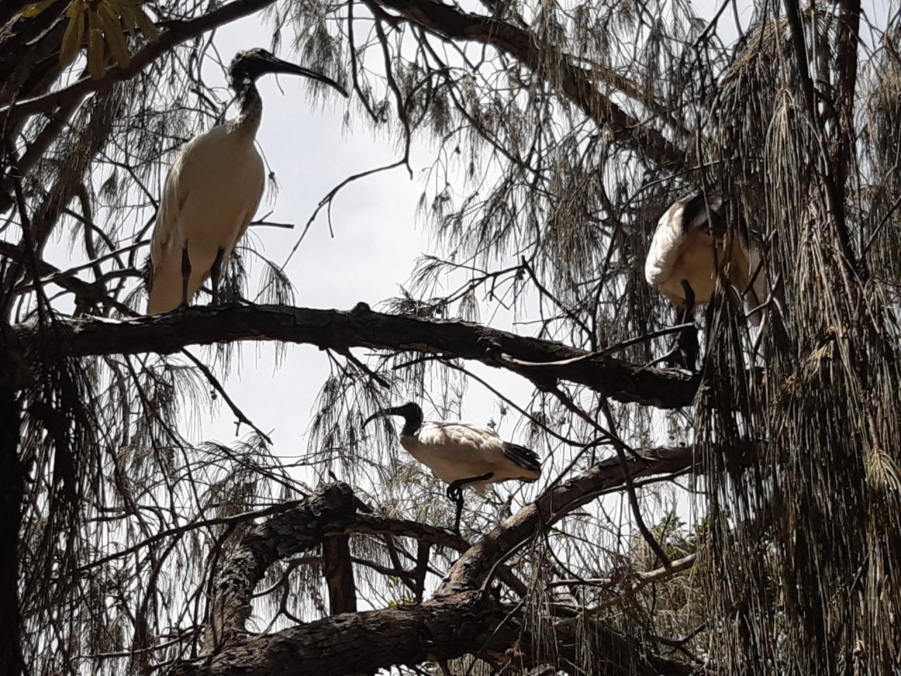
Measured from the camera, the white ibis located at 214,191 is 3.02 m away.
